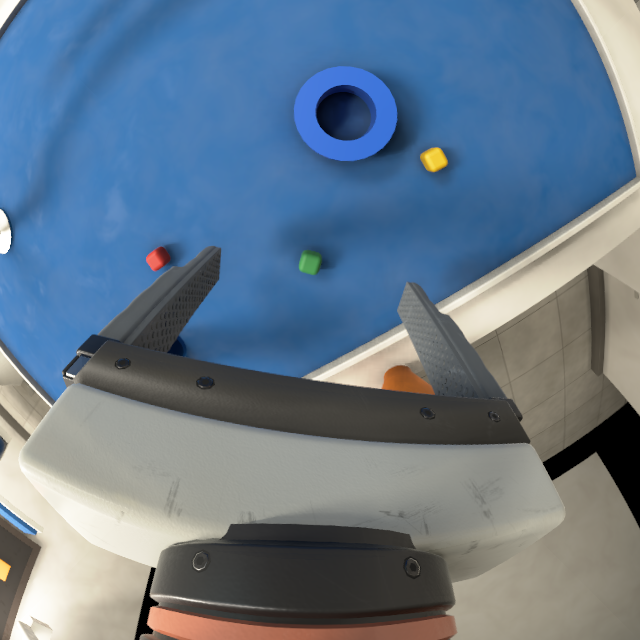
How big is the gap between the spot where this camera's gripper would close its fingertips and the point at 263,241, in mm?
58

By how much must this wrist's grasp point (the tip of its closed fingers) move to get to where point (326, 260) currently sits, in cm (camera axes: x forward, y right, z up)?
(3.4, 1.0, 2.0)

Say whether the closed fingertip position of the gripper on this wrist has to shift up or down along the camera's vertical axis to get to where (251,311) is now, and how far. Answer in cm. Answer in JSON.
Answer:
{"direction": "down", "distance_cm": 2.0}

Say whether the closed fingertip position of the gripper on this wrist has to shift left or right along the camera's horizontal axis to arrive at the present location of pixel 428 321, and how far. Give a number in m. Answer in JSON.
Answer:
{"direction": "right", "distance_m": 0.065}

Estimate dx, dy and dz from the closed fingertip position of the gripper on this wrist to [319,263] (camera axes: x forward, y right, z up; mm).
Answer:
(19, 5, 14)

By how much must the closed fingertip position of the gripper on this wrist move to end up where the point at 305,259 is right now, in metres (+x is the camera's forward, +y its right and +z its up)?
(0.017, -0.006, 0.017)

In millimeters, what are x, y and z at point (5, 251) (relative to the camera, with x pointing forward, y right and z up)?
(214, -369, 80)

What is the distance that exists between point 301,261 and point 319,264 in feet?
0.045

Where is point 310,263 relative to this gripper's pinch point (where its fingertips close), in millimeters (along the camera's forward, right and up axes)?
(19, -2, 14)

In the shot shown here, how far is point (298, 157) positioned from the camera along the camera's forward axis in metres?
0.200

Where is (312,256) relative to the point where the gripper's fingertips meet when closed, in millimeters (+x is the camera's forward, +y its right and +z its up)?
(17, -1, 19)

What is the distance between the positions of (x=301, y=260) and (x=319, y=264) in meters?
0.014

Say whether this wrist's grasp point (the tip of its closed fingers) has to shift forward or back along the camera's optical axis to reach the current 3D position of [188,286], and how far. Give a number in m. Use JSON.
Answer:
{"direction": "back", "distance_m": 0.063}

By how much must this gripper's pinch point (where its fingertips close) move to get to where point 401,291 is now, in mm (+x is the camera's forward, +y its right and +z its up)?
(47, 75, -4)

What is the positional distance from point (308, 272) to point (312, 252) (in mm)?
16

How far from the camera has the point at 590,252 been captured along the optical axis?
240 millimetres

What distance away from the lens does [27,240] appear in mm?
216

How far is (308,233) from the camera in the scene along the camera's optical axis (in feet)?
0.752

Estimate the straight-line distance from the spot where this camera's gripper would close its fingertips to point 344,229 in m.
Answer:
0.053

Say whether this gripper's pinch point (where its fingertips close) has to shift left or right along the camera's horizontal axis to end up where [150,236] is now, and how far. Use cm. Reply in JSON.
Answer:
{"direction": "left", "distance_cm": 13.9}
